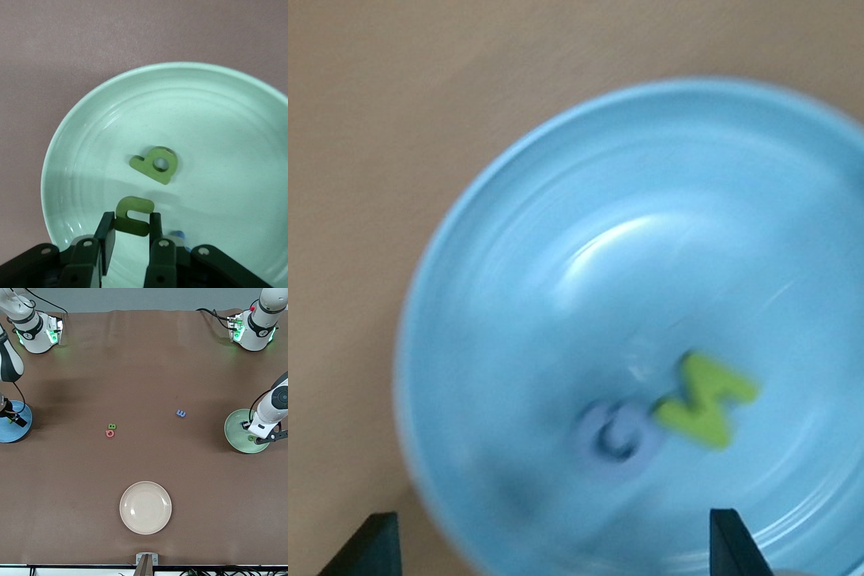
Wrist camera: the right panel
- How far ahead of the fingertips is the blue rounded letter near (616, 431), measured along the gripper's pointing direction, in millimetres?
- 36 millimetres
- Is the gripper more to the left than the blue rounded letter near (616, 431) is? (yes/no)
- yes
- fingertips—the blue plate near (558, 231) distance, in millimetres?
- 97 millimetres
